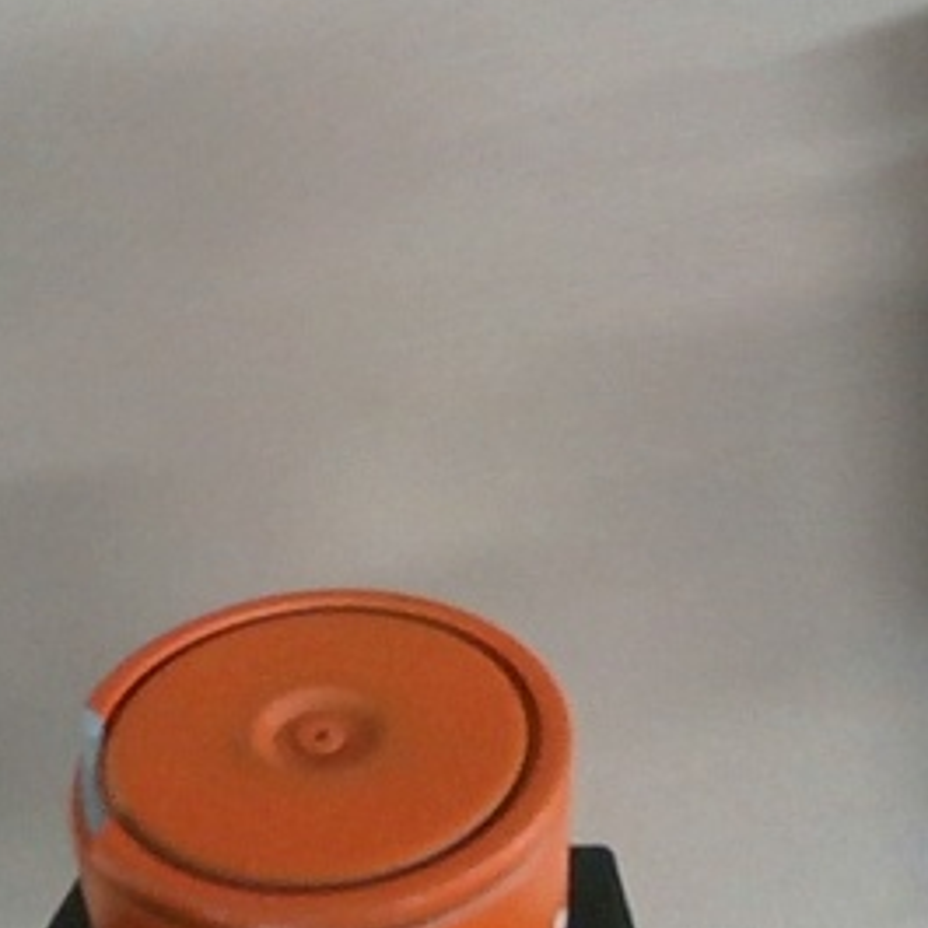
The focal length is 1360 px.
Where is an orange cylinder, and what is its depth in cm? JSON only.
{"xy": [323, 779], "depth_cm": 11.6}
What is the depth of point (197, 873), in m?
0.109
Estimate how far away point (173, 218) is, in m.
0.215
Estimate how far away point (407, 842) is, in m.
0.109
